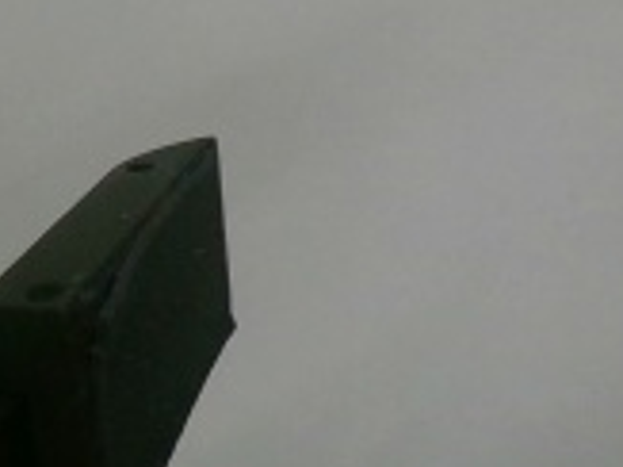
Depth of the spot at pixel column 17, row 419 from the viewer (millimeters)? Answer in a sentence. In this image, the depth of the spot at pixel column 17, row 419 is roughly 73 millimeters.
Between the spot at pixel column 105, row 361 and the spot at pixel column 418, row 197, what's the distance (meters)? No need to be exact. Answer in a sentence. The spot at pixel column 418, row 197 lies at a distance from the spot at pixel column 105, row 361 of about 0.17 meters.
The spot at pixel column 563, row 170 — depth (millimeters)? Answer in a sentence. The distance from the camera to the spot at pixel column 563, row 170 is 243 millimeters.
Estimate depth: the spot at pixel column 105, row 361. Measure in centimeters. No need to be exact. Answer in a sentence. The spot at pixel column 105, row 361 has a depth from the camera of 7 centimeters.
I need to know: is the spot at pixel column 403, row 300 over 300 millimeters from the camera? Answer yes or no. No.
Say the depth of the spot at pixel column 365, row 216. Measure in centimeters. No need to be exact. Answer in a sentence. The spot at pixel column 365, row 216 sits 23 centimeters from the camera.
